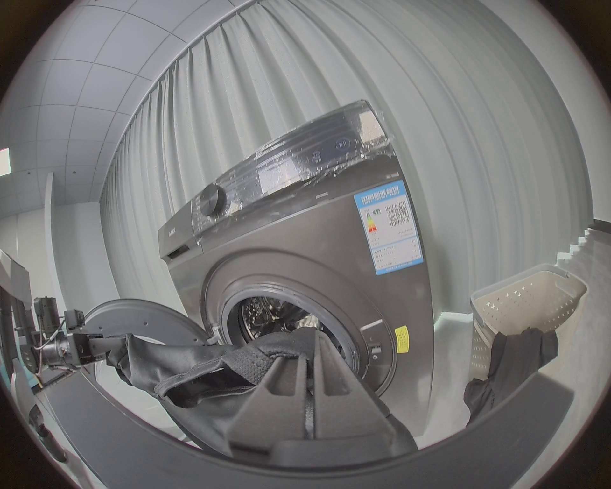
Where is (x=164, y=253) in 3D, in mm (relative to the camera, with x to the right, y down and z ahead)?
(-390, 25, 370)

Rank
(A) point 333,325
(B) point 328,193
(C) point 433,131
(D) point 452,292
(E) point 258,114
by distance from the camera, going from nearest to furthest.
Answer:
(B) point 328,193, (A) point 333,325, (C) point 433,131, (D) point 452,292, (E) point 258,114

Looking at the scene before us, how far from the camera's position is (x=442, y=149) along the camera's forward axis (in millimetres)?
542

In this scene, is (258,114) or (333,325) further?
(258,114)

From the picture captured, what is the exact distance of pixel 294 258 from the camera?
25.8 centimetres

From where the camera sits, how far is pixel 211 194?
26.6 centimetres

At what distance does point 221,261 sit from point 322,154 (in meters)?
0.27

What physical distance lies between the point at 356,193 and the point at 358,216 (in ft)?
0.10

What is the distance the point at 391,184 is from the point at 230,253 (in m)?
0.29

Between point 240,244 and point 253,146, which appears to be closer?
point 240,244

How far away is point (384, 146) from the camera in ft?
0.57

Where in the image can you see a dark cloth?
(515, 363)

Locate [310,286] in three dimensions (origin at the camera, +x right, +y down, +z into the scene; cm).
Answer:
(0.6, 6.9, 26.6)

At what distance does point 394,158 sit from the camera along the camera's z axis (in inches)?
7.14

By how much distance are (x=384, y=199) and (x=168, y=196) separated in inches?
58.29

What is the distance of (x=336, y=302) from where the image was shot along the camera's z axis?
0.25 m

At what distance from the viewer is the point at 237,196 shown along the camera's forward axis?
259 millimetres

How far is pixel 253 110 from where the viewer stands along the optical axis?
0.79 metres
